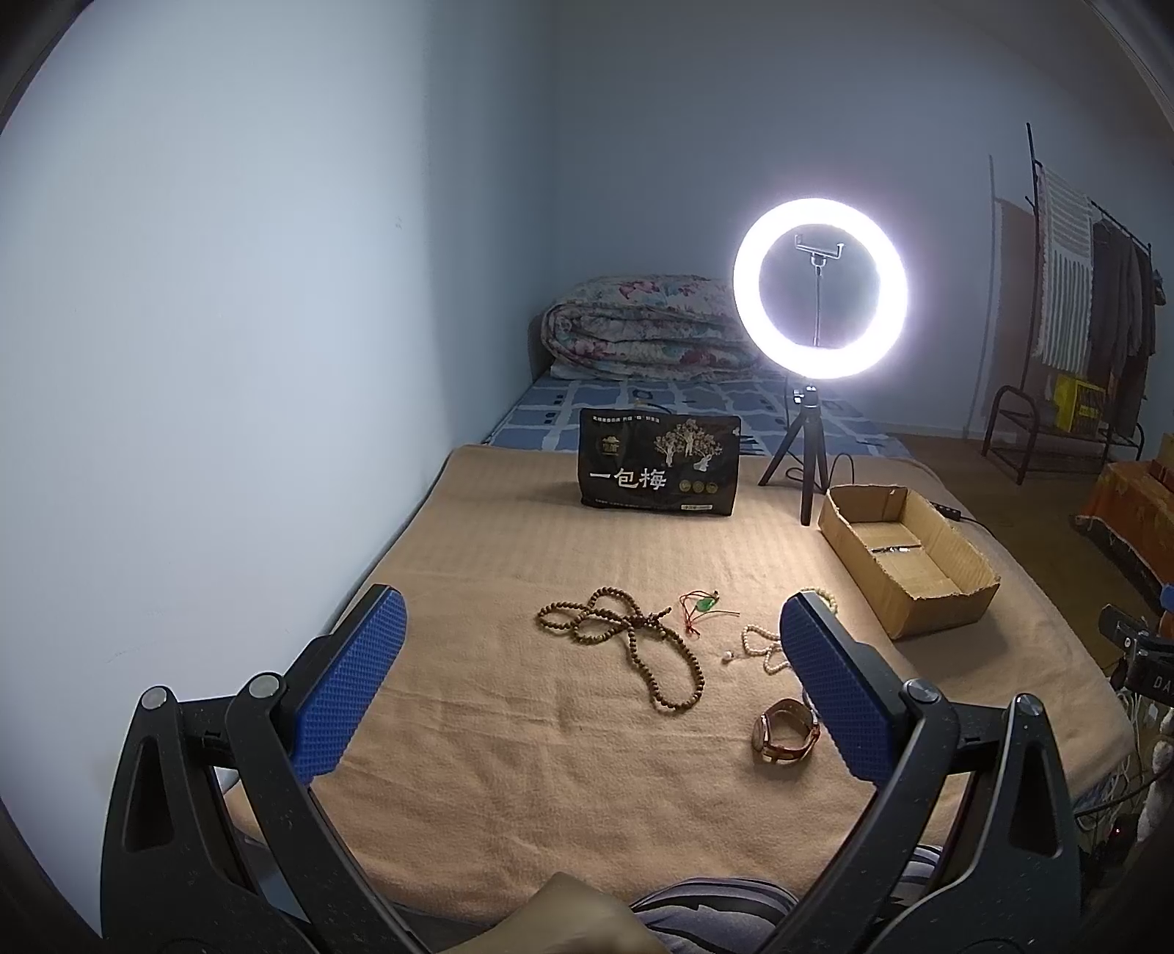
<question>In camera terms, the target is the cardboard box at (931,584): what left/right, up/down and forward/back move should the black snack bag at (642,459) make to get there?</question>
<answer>37.3 cm right; 16.6 cm down; 20.2 cm back.</answer>
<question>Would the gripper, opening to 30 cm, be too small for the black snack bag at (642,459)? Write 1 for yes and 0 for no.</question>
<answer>0</answer>
